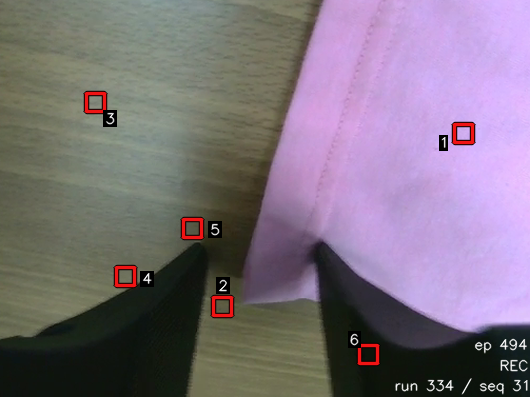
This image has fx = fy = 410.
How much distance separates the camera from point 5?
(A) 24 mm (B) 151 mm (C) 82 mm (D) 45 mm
B
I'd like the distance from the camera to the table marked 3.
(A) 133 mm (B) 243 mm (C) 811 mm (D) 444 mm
A
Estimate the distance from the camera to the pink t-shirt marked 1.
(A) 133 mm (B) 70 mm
A
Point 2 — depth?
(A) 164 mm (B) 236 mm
A
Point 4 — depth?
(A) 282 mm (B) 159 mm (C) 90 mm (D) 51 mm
B
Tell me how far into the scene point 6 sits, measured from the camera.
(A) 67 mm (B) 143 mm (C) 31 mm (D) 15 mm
A
